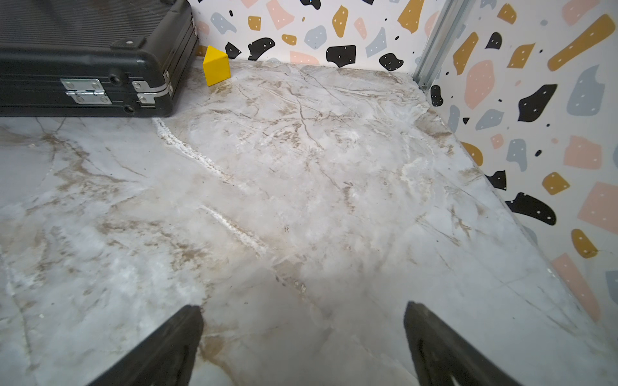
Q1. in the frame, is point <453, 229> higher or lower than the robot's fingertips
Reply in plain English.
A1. Point <453, 229> is higher in the frame.

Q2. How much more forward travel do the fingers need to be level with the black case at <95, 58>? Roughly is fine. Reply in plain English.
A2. Approximately 6 inches.

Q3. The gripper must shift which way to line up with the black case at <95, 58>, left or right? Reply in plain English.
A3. Left!

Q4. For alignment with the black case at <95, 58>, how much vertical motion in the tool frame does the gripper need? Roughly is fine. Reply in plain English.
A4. Looks like 4 inches up.

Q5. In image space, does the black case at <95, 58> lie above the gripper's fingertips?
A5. Yes.

